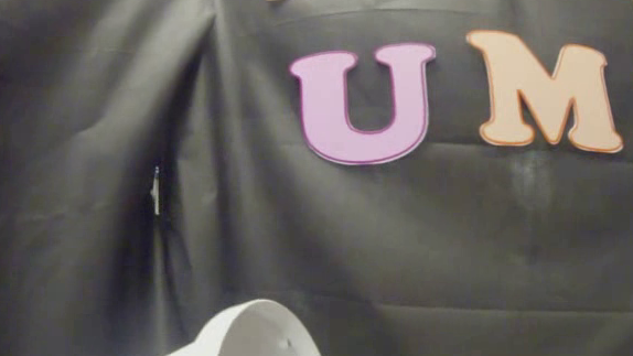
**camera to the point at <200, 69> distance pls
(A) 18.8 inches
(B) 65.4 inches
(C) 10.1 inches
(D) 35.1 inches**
D

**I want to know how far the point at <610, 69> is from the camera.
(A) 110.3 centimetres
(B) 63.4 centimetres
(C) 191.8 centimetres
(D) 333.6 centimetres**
B

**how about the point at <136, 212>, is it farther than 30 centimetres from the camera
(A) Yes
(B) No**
A

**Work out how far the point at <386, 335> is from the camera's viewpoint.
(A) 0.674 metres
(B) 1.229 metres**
A

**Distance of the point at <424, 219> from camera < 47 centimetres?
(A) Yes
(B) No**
B

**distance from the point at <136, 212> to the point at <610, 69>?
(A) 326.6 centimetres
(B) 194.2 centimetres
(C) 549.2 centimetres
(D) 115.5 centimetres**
D

